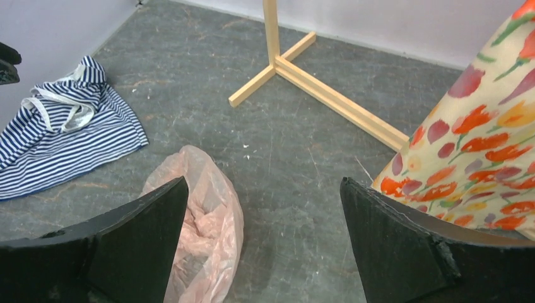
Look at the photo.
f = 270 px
(1) Determine whether the pink trash bag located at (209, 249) is within 800 mm of the end-effector fingertips. Write 1 for yes and 0 for no.
Solution: 1
